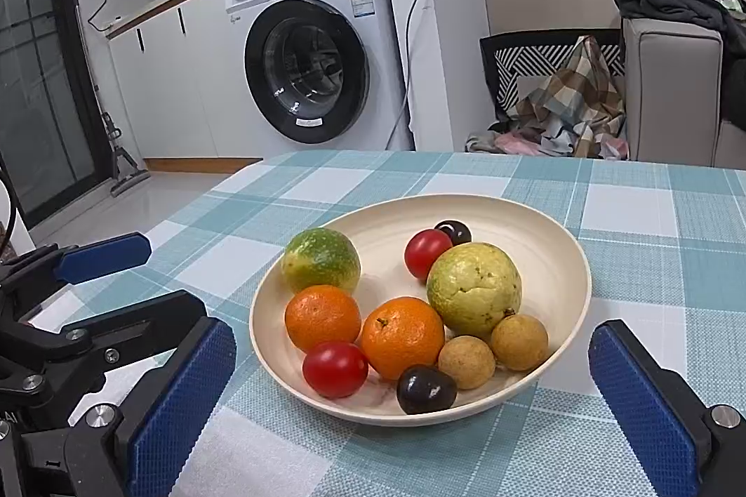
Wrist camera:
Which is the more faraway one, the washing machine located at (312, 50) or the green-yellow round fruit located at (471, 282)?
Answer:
The washing machine
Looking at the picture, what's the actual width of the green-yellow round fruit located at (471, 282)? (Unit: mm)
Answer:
43 mm
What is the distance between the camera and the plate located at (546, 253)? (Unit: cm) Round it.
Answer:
26 cm
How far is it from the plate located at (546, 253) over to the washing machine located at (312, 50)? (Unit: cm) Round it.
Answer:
145 cm
